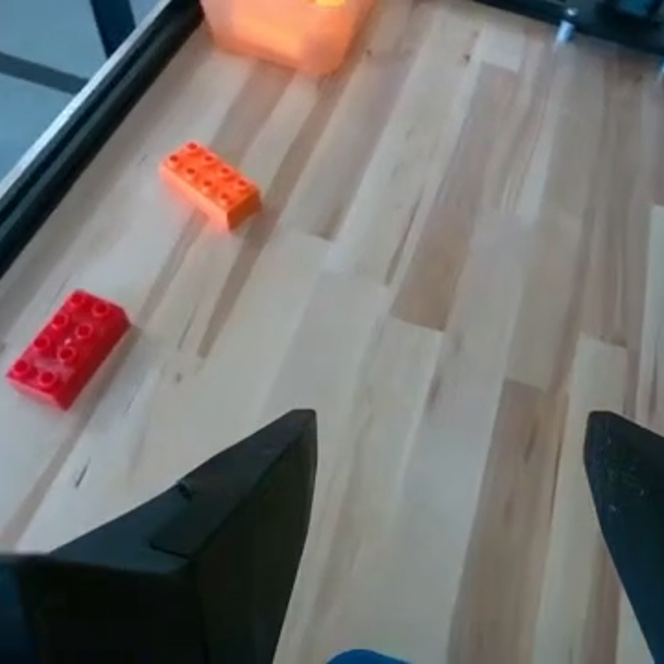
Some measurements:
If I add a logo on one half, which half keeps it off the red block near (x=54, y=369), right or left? Right.
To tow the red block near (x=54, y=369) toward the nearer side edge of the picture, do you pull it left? Yes.
